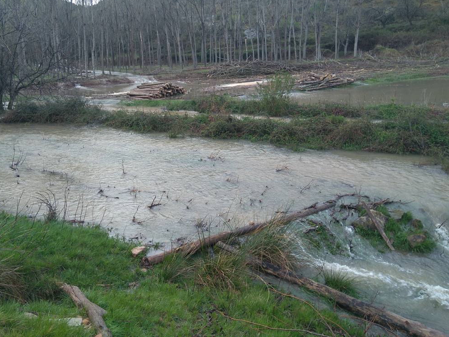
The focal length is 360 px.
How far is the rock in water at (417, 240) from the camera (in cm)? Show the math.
Edges: (406, 238), (426, 238)
Physical span ~ 36.0 cm
Span in the image = 426 - 406 = 20 px
Depth = focal length * physical span / span in the image = 360 * 36.0 / 20 = 648.0 cm
